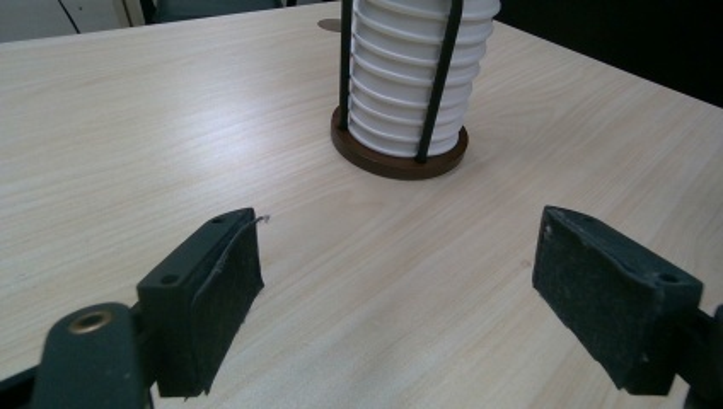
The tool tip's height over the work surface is 8.2 cm.
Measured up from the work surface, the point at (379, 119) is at 3.7 cm.
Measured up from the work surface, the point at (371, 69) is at 6.8 cm.
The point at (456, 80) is 7.0 cm above the work surface.
